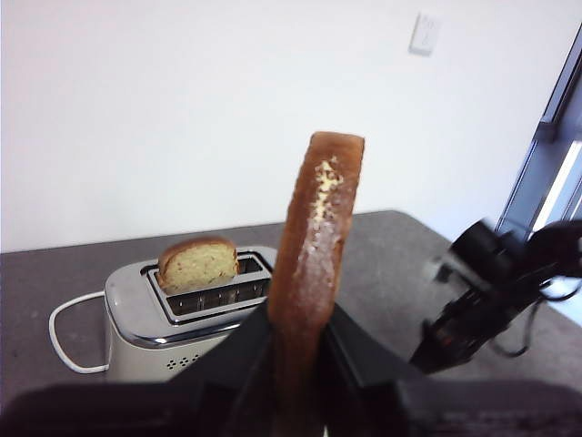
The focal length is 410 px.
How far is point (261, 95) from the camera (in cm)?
92.9
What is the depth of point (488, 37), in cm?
123.8
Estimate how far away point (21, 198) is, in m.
0.769
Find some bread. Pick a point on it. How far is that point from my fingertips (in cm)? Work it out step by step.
Where the fingertips would meet: pixel (297, 302), depth ≈ 13.3 cm
Bread: pixel (316, 264), depth ≈ 10.0 cm
Ahead = object depth - fingertip depth = 10.0 - 13.3 = -3.3 cm
Right of the fingertips ≈ 0.5 cm
Down from the fingertips ≈ -1.6 cm
Distance = sqrt(ahead^2 + right^2 + down^2) = sqrt((-3.3)^2 + 0.5^2 + (-1.6)^2) = 3.7 cm
